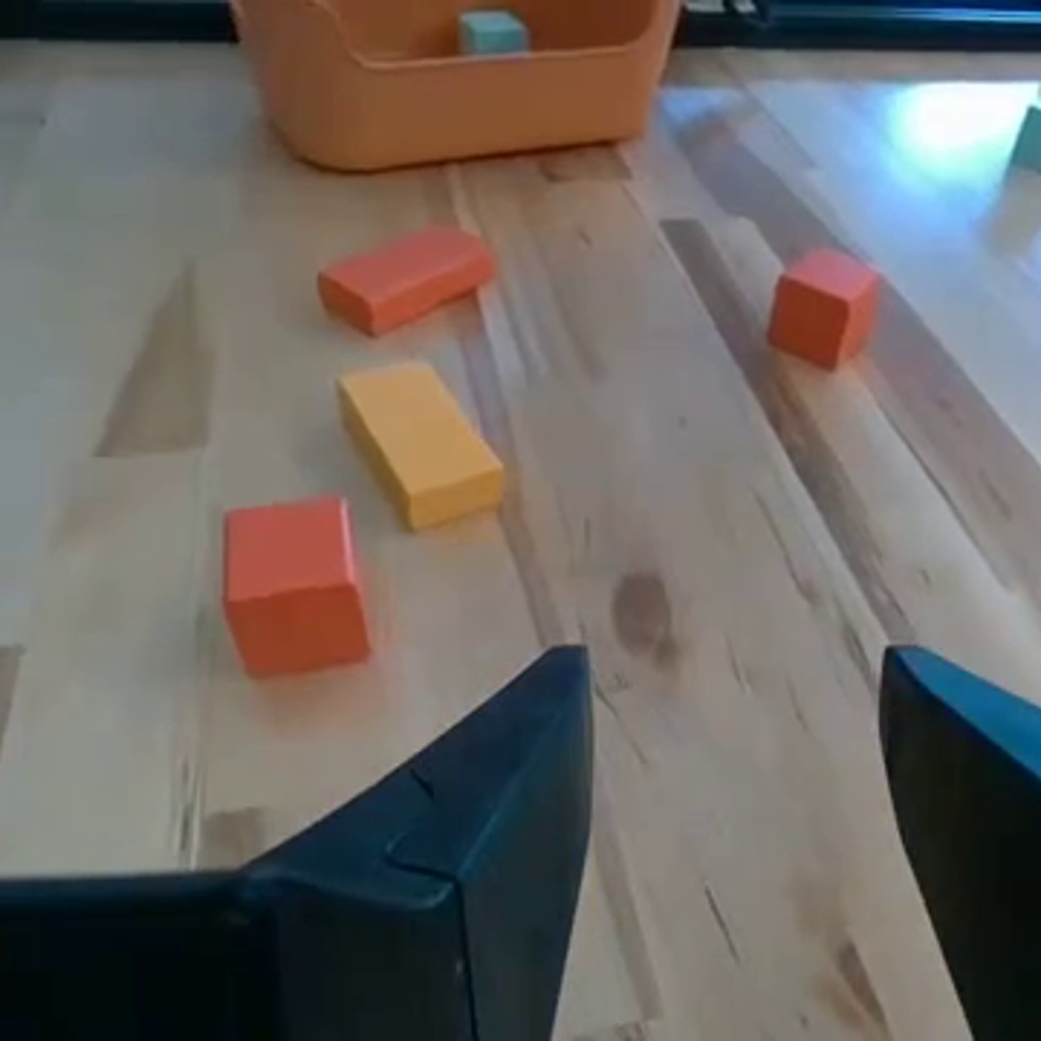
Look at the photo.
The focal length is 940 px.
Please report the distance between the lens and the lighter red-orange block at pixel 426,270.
roughly 34.6 centimetres
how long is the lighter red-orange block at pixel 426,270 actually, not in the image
roughly 6.4 centimetres
